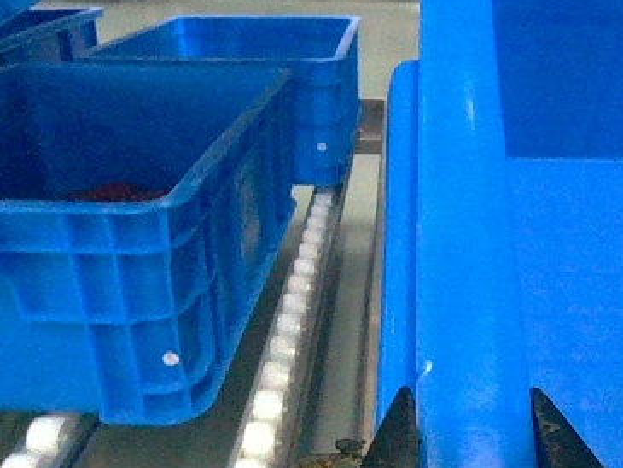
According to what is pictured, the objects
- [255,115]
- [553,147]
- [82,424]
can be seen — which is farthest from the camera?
[255,115]

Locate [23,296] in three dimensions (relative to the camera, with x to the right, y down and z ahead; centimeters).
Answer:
(-17.4, 3.9, 45.2)

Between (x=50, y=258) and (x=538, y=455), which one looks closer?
(x=538, y=455)

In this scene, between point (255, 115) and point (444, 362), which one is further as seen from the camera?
point (255, 115)

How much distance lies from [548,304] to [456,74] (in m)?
0.172

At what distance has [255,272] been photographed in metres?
0.666

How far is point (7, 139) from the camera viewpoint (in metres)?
0.829

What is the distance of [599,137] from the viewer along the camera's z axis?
30.4 centimetres

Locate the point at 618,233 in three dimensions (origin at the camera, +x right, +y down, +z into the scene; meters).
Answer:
(0.134, -0.001, 0.289)

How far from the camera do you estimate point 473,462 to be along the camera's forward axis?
3.21 inches

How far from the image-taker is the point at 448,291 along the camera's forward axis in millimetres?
99

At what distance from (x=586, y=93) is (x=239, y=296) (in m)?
0.370

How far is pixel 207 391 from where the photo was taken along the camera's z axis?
0.504 metres

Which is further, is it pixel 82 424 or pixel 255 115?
pixel 255 115

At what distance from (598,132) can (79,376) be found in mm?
364

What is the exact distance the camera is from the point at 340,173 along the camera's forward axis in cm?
90.0

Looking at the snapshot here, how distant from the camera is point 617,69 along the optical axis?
0.266 m

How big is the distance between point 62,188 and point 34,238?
19.10 inches

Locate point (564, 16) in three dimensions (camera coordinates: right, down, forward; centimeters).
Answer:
(9.1, -7.9, 24.4)

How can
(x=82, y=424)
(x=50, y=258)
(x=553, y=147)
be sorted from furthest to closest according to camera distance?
(x=82, y=424), (x=50, y=258), (x=553, y=147)

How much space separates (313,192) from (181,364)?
0.464m

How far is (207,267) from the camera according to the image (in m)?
0.501

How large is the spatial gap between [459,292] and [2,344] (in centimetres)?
44.3
